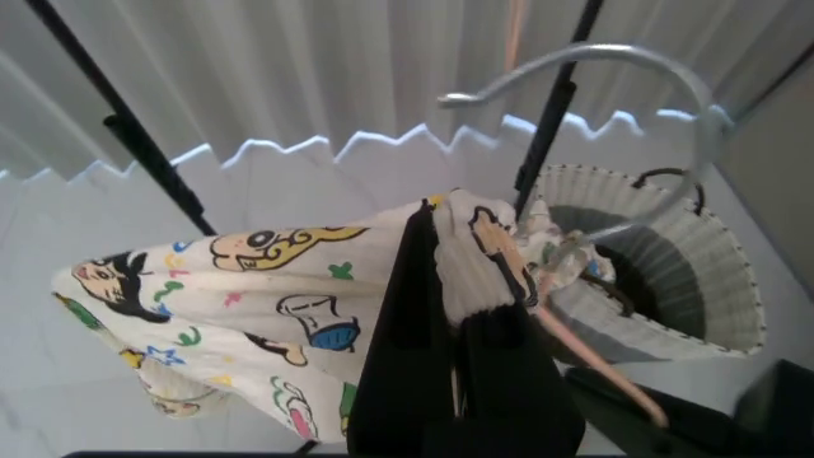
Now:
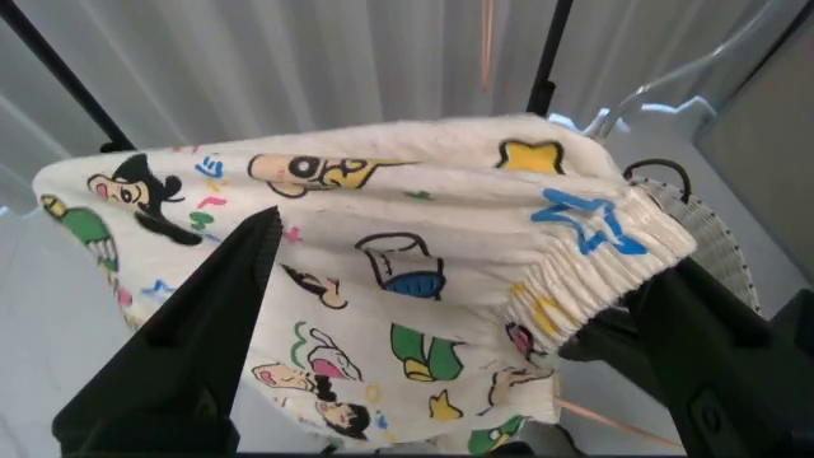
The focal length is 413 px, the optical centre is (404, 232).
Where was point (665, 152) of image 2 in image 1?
[678, 160]
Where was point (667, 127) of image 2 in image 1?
[683, 134]
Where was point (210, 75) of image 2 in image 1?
[221, 51]
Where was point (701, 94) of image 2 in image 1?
[721, 102]
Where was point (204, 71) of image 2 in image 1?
[215, 47]
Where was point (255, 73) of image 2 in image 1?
[267, 52]
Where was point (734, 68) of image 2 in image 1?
[757, 78]
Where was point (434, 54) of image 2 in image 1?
[451, 44]
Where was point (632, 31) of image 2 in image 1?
[656, 33]
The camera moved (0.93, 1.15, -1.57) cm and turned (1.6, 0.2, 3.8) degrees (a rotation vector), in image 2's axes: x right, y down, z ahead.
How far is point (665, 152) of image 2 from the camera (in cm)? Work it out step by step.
Match in image 1: (678, 160)
Lens distortion: small
Corrected for the turn = (678, 160) rotated by (-1.6, -0.2, -3.8) degrees = (670, 154)
Parallax in x = 670 − 665 = 5 px, too small to triangulate
Depth by eye ≈ 155.8 cm
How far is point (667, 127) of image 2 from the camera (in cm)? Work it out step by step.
Match in image 1: (683, 134)
Lens distortion: small
Corrected for the turn = (683, 134) rotated by (-1.6, -0.2, -3.8) degrees = (672, 128)
Parallax in x = 672 − 667 = 5 px, too small to triangulate
Depth by eye ≈ 161.6 cm
